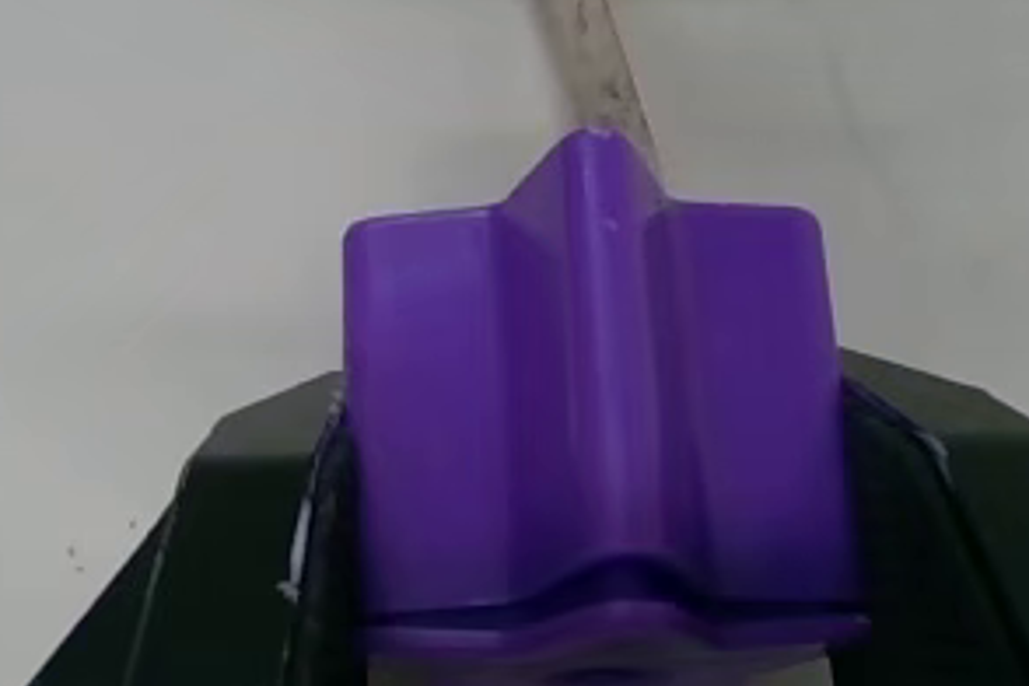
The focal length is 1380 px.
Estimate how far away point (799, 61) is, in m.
0.124
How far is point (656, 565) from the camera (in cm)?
7.4
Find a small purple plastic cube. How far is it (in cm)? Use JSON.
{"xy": [600, 421], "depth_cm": 7.6}
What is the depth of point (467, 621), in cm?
7.9
